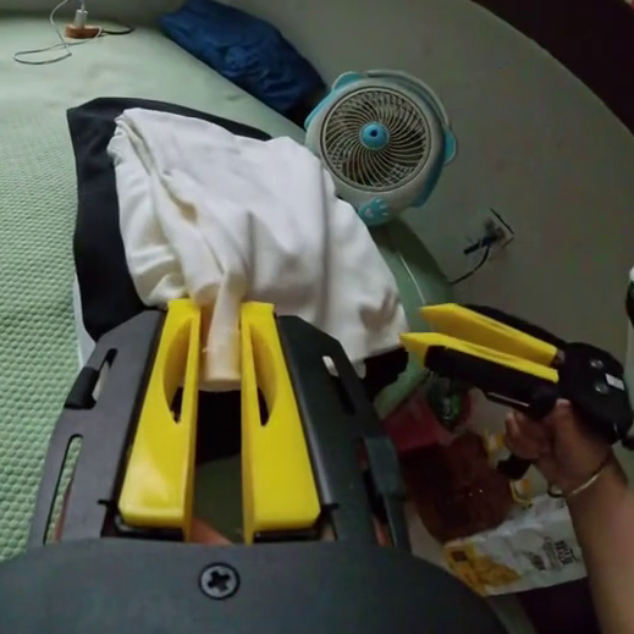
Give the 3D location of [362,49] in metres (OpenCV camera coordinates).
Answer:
(0.200, -0.861, 0.943)

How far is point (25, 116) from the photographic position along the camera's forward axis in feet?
1.33

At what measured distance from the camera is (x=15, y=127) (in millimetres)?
377

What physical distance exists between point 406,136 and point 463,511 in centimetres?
108.4

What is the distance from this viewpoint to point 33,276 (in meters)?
0.28

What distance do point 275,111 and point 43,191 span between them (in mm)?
942

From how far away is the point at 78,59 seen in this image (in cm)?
65.2

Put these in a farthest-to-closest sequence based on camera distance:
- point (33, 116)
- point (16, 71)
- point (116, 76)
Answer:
1. point (116, 76)
2. point (16, 71)
3. point (33, 116)

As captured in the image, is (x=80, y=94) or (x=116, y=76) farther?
(x=116, y=76)

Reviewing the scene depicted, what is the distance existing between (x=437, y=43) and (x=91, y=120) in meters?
0.99

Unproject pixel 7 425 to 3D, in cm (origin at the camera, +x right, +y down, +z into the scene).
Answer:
(-25.2, 9.4, 19.8)

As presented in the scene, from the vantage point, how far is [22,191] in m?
0.32

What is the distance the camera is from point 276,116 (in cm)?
104.5

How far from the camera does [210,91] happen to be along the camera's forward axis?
2.995 feet

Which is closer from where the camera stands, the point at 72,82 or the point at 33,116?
the point at 33,116

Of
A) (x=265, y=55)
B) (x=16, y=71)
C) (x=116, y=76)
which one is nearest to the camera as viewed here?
(x=16, y=71)

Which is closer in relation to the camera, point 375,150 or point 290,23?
point 375,150

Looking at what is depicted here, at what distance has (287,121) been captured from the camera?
106.7cm

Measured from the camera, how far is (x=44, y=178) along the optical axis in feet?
1.16

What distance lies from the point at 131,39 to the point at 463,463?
1927mm

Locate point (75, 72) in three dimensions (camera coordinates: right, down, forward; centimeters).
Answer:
(-57.0, -64.6, 59.3)

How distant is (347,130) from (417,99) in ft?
0.54

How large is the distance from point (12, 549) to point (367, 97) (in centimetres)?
88.5
